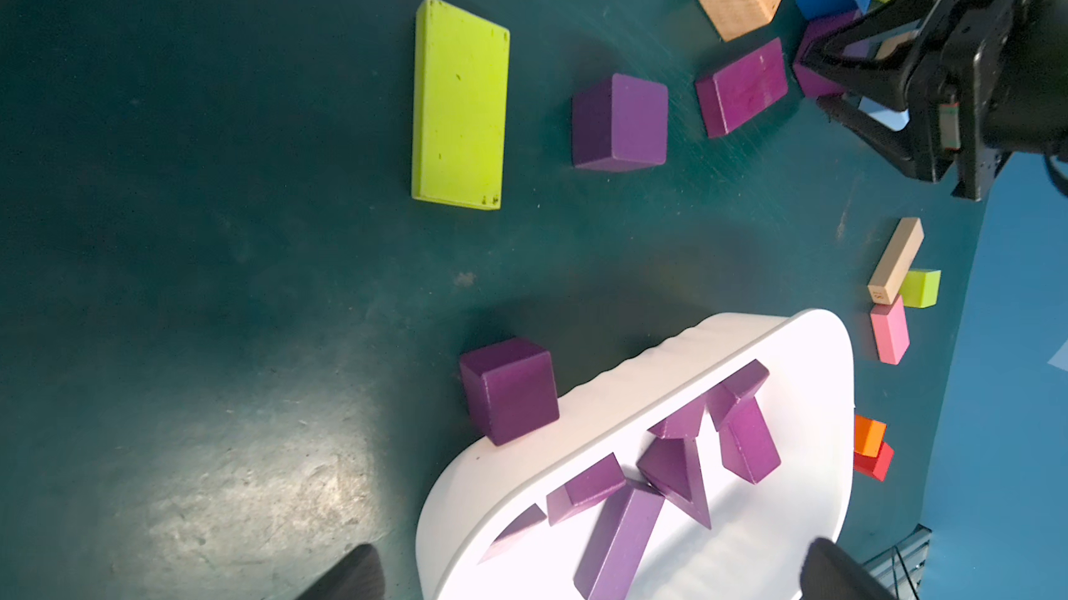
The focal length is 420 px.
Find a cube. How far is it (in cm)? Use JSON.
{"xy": [621, 111], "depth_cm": 16.4}
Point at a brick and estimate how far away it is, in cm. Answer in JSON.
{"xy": [747, 85], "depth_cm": 22.2}
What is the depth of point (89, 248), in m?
0.113
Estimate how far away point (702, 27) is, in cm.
21.8
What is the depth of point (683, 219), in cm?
23.3
